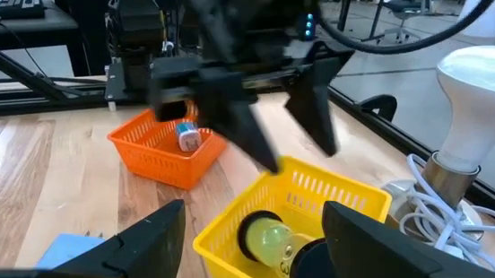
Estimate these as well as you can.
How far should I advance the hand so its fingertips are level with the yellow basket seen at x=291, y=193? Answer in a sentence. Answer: Depth-wise, along the approach, the yellow basket seen at x=291, y=193 lies in front of the fingers by 7.3 inches.
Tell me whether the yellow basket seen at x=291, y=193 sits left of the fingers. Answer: No.
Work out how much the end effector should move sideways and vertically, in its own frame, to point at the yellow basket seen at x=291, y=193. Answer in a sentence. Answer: To line the gripper up with the yellow basket seen at x=291, y=193 in its own frame, it should move 2.3 inches right and 3.3 inches down.
